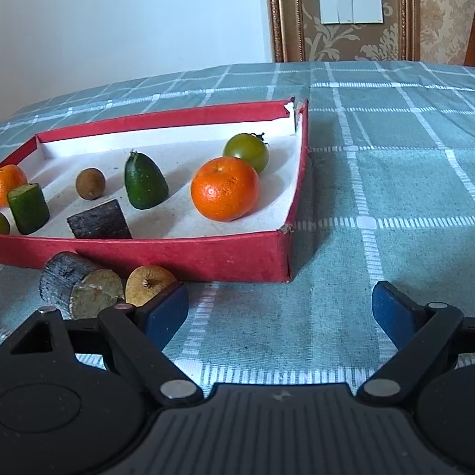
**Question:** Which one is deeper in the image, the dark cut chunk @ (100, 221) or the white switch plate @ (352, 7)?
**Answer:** The white switch plate.

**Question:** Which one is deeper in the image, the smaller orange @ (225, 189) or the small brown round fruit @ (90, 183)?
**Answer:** The small brown round fruit.

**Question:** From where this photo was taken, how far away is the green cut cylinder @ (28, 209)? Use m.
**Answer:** Roughly 0.222 m.

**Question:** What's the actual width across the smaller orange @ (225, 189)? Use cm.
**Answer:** Roughly 4.5 cm.

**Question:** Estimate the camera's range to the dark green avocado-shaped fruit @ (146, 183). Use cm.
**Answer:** Roughly 23.6 cm.

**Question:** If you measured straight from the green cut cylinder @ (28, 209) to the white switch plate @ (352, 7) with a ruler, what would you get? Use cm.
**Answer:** Roughly 83.9 cm.

